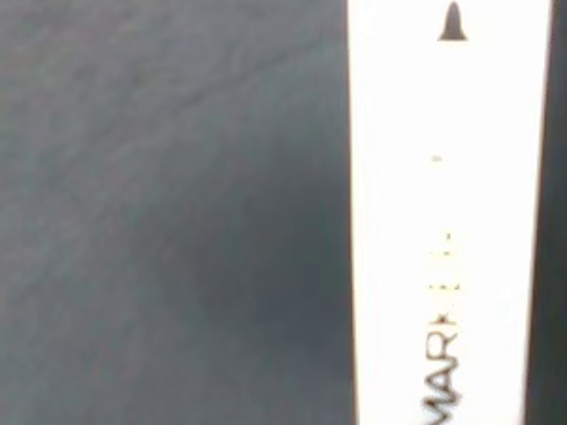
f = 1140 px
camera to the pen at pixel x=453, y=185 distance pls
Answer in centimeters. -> Its depth is about 9.6cm.
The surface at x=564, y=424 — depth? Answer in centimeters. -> The camera is 13.2cm from the surface at x=564, y=424.
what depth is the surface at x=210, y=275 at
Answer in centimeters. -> I'd say 13.4cm.
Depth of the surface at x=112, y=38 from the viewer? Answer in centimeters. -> Depth: 12.9cm.
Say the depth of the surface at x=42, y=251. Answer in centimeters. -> Maybe 13.7cm.
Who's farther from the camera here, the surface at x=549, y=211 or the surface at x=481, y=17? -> The surface at x=549, y=211, it's more distant.
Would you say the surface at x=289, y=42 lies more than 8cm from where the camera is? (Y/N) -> Y.
